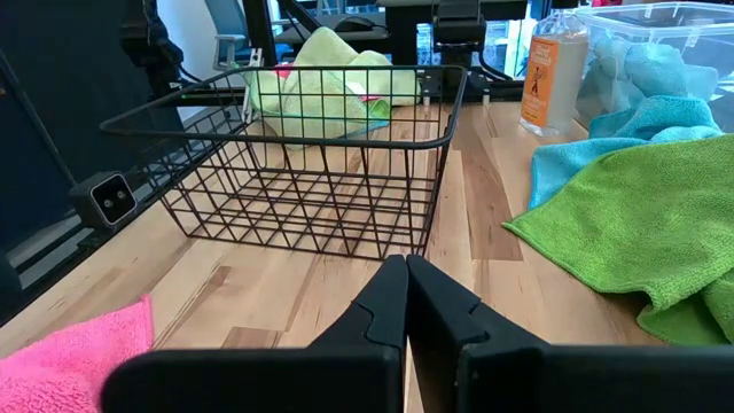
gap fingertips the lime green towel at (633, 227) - 29.5 cm.
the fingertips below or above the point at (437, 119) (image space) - Below.
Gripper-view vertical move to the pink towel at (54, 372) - Down.
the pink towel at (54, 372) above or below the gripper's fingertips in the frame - Below.
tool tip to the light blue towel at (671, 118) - 41.5 cm.
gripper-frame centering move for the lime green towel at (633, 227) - Right: 21.1 cm, down: 7.2 cm.
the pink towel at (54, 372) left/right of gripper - Left.
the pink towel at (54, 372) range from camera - 22.9 cm.
